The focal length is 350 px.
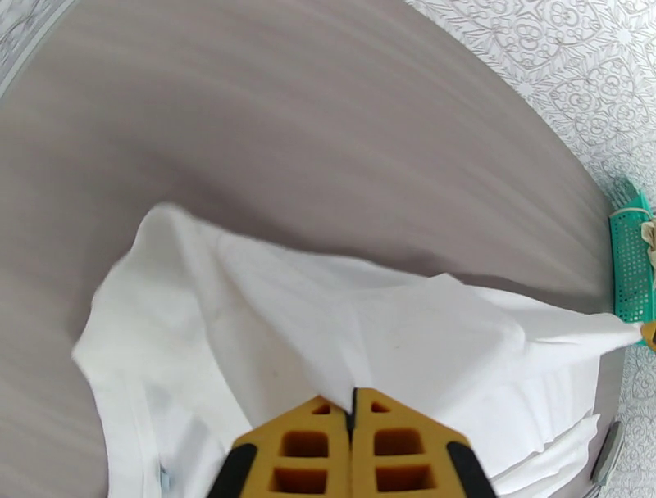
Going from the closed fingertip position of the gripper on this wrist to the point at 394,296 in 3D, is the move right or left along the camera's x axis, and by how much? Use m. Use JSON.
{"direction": "right", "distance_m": 0.036}

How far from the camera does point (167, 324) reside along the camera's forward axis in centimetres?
16.0

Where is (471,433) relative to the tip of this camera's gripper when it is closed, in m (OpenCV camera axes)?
(0.119, 0.124, 0.167)

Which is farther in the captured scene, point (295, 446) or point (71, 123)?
point (71, 123)

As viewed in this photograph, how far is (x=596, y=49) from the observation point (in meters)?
0.307

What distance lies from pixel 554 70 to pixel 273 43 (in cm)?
41.2

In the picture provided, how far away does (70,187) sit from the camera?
0.472ft

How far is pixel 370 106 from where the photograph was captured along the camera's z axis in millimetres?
272

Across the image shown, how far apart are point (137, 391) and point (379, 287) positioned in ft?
0.543

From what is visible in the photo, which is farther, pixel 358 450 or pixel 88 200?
pixel 88 200

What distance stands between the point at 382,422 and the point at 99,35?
10.79 inches

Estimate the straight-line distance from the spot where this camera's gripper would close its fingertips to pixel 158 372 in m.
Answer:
0.117

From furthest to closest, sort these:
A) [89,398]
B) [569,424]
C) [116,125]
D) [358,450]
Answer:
[569,424] > [116,125] > [89,398] > [358,450]

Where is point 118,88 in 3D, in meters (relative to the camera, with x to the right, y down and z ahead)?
(-0.139, -0.098, 0.165)

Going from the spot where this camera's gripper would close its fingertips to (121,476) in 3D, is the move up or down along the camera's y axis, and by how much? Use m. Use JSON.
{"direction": "down", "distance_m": 0.081}

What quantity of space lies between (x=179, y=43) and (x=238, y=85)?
58mm

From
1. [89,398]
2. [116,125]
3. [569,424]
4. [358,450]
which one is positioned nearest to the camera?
[358,450]

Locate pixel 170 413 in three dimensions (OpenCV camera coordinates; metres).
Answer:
(-0.090, 0.091, 0.151)

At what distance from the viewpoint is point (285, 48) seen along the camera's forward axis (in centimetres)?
23.9

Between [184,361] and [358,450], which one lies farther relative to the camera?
[184,361]

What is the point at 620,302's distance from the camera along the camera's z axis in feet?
1.664

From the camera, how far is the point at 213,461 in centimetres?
15.6

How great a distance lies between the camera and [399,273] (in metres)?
0.246

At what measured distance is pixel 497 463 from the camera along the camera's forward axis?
27.3cm

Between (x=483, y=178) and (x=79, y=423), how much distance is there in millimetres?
402

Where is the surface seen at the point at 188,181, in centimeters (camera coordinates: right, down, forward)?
(-8.6, -3.6, 18.3)

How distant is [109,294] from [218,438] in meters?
0.099
